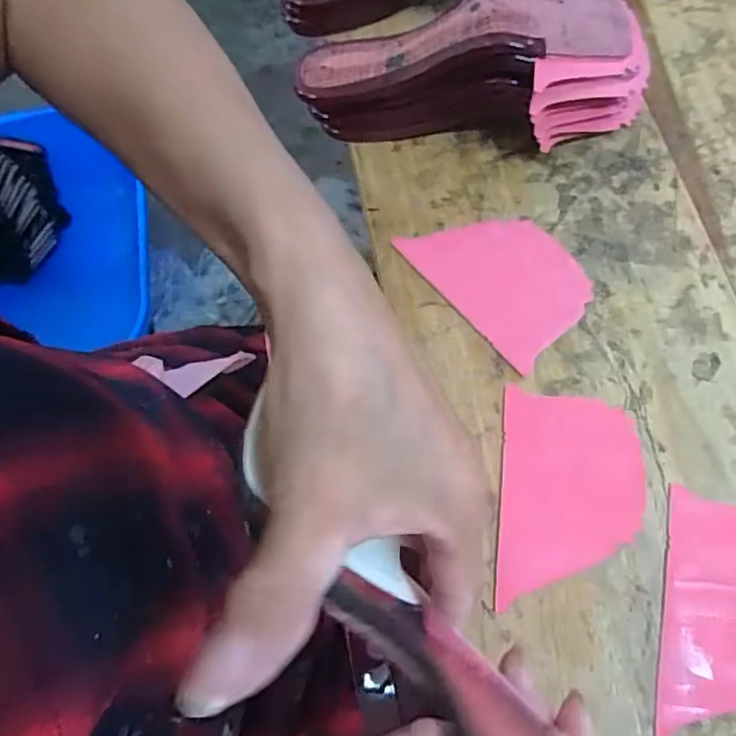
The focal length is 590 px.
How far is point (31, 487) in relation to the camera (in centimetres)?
19.3

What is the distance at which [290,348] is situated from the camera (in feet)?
0.599

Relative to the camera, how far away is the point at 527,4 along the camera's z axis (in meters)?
0.375

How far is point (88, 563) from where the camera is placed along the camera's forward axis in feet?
0.651

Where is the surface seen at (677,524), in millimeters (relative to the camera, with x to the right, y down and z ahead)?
(189, 95, 346)

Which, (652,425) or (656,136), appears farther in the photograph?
(656,136)

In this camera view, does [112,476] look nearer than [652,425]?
Yes

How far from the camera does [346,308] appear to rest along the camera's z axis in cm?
18.4

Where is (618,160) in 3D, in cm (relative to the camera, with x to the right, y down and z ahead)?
(19.4, -16.1, 43.5)

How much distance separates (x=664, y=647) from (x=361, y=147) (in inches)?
15.57

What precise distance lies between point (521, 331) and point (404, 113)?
18.6 cm

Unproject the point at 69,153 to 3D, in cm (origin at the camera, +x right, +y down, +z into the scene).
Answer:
(-58.4, -42.8, 124.1)

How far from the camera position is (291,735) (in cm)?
39.0

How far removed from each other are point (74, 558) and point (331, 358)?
102mm

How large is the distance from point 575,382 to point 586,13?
0.835ft

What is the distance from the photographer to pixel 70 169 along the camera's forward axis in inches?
49.69

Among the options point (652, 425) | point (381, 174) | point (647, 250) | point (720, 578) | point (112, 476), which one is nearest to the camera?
point (112, 476)

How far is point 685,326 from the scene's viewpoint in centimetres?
38.4

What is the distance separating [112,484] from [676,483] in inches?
12.36

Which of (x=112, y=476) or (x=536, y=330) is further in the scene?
(x=536, y=330)

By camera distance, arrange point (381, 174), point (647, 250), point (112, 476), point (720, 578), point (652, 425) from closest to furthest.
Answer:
point (112, 476) → point (720, 578) → point (652, 425) → point (647, 250) → point (381, 174)

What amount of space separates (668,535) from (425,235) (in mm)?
258

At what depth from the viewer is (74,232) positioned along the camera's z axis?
51.71 inches
